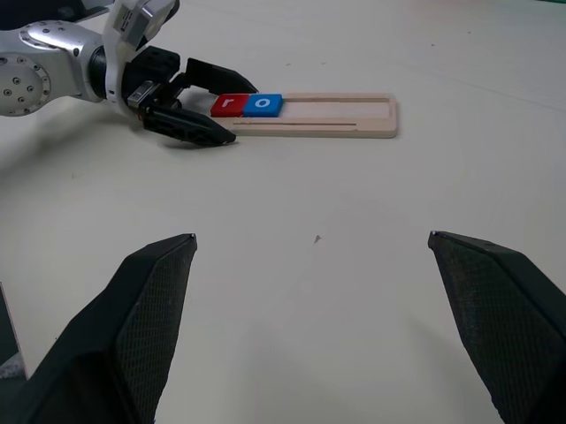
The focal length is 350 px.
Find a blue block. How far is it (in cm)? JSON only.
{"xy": [262, 105], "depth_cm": 31.6}
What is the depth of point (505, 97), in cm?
30.5
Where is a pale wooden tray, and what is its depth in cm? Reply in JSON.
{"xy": [340, 115], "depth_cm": 30.9}
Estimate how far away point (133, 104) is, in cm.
29.0
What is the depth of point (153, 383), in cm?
7.0
